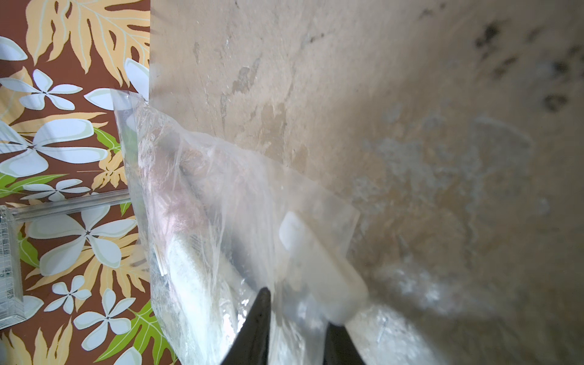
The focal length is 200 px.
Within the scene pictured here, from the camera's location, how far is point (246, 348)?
0.062 metres

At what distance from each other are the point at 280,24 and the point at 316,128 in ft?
0.180

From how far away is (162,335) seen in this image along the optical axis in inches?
27.63

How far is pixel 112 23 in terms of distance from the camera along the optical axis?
33.4 cm

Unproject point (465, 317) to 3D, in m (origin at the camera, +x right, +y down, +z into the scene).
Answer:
(0.056, 0.040, 0.065)

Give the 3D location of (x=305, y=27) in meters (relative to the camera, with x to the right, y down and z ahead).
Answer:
(0.007, -0.066, 0.094)

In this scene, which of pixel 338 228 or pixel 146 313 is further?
pixel 146 313

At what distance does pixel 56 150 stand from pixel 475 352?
783 mm

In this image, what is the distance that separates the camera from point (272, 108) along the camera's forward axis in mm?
122

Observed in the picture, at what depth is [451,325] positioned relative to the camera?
0.069 metres

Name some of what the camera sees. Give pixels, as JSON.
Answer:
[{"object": "white slider clip", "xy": [318, 266]}]

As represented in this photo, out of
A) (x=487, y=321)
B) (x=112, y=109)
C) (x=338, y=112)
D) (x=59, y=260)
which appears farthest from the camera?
(x=59, y=260)

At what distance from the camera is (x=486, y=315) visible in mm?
61

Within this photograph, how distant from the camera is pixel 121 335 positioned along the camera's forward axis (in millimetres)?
651

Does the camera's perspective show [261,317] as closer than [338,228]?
Yes

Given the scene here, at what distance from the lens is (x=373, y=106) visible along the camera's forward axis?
0.077 meters

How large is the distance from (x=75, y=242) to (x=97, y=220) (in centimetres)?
8.3

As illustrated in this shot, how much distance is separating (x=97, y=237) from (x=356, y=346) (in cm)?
94.6
